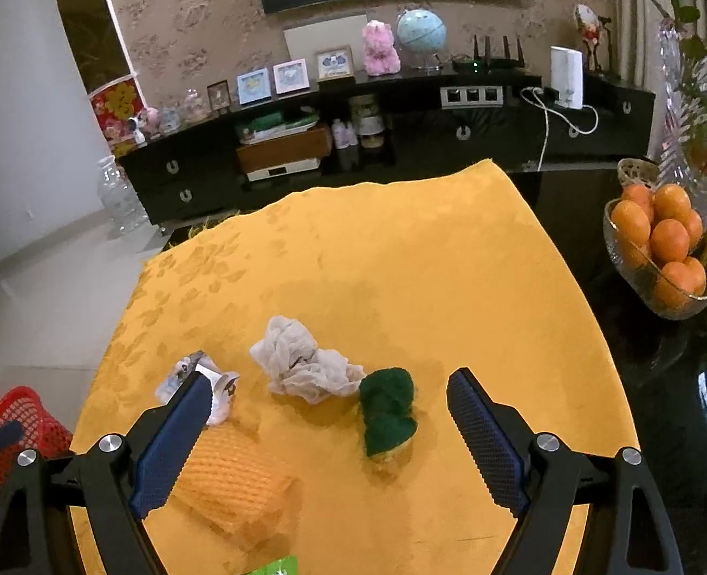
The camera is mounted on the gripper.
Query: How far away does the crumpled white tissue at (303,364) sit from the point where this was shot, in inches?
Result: About 9.6 in
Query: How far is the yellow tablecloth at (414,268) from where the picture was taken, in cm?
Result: About 34.2 cm
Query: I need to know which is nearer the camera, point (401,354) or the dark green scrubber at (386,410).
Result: The dark green scrubber at (386,410)
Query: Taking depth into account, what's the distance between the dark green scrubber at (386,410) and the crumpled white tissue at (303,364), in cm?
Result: About 7.3 cm
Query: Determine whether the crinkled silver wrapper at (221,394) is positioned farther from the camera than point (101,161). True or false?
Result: False
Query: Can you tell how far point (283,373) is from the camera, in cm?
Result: About 24.6 cm
